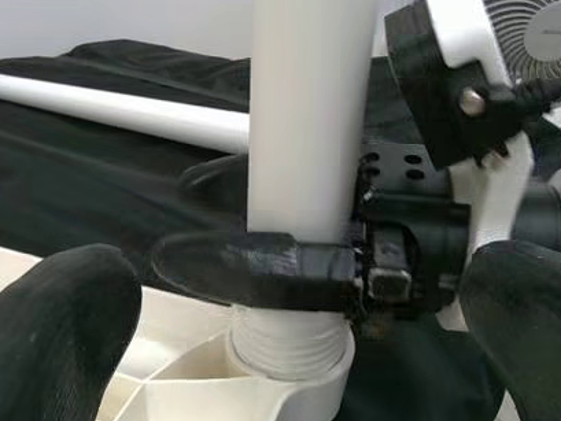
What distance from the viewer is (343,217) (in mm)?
196

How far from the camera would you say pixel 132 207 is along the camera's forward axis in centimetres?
35.5

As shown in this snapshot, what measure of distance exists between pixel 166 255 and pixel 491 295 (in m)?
0.121

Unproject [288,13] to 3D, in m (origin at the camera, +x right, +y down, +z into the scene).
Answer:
(0.002, -0.056, 0.163)

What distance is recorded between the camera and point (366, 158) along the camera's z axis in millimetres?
214

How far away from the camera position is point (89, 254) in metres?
0.089

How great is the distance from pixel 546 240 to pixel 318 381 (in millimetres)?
96

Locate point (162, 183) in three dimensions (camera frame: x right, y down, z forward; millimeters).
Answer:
(-80, -19, 381)

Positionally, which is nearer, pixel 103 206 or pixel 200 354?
pixel 200 354

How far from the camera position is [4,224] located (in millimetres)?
339

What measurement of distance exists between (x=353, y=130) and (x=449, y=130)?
30mm

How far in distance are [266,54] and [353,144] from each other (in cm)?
4.1

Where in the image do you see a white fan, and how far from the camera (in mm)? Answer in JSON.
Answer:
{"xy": [546, 0], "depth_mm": 672}

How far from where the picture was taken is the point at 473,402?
25.2cm

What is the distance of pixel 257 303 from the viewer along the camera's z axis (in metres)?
0.193

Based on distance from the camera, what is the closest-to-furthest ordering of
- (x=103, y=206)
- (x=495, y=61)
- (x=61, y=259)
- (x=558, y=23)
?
(x=61, y=259) < (x=495, y=61) < (x=103, y=206) < (x=558, y=23)

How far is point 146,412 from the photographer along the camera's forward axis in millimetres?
192
